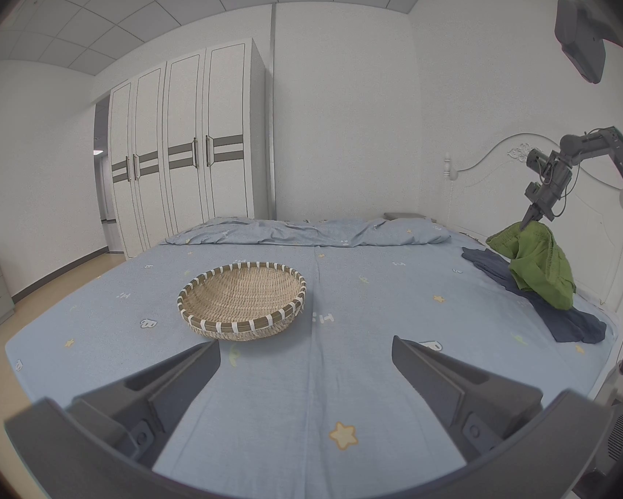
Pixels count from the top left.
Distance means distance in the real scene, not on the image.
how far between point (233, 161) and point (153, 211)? That's roughly 0.91 metres.
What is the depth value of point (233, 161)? The depth is 1.27 metres.
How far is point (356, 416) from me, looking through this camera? It's roughly 0.20 metres from the lens.
